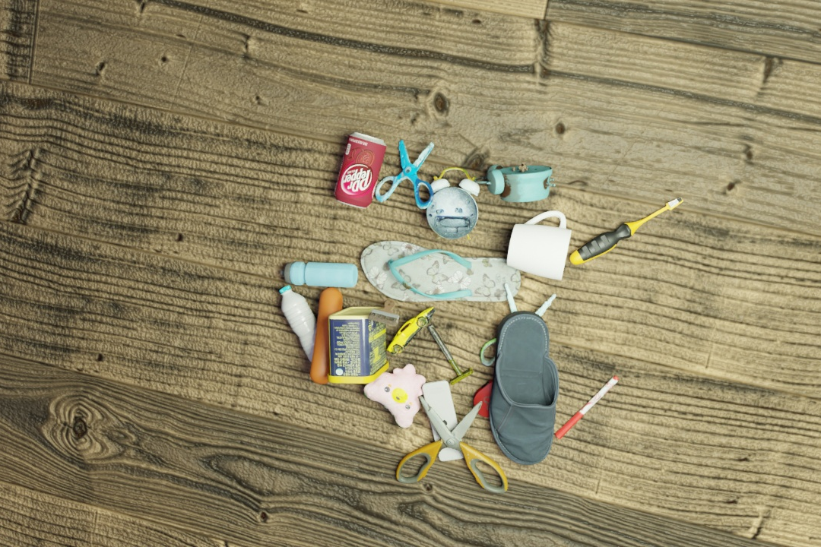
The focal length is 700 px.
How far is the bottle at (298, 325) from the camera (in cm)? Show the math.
Edge pixels: (279, 290), (313, 351)
True span across the line of sight: about 12.0 cm
Apparent span = sqrt((313 - 279)^2 + (351 - 290)^2) = 70 px
Depth = focal length * true span / apparent span = 700 * 12.0 / 70 = 120.0 cm
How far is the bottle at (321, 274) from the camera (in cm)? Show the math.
Edge pixels: (283, 273), (358, 276)
True span across the line of sight: about 12.6 cm
Apparent span = sqrt((358 - 283)^2 + (276 - 273)^2) = 75 px
Depth = focal length * true span / apparent span = 700 * 12.6 / 75 = 117.6 cm
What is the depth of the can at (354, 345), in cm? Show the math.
Edge pixels: (358, 306), (358, 383)
True span across the line of sight: about 12.5 cm
Apparent span = 383 - 306 = 77 px
Depth = focal length * true span / apparent span = 700 * 12.5 / 77 = 113.6 cm
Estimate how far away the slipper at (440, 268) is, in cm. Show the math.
Edge pixels: (360, 264), (518, 290)
True span across the line of sight: about 26.3 cm
Apparent span = sqrt((518 - 360)^2 + (290 - 264)^2) = 160 px
Depth = focal length * true span / apparent span = 700 * 26.3 / 160 = 115.1 cm
